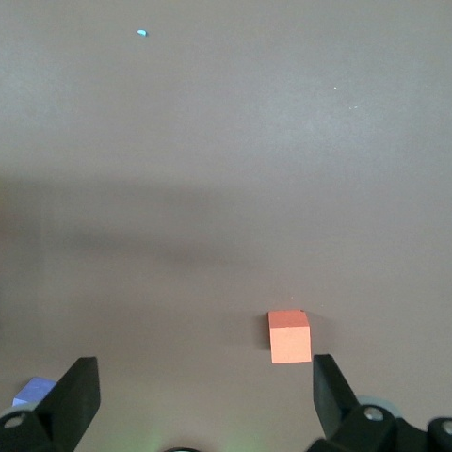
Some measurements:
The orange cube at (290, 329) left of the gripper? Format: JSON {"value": false}
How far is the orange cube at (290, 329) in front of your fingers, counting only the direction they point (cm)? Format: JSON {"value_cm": 37.1}
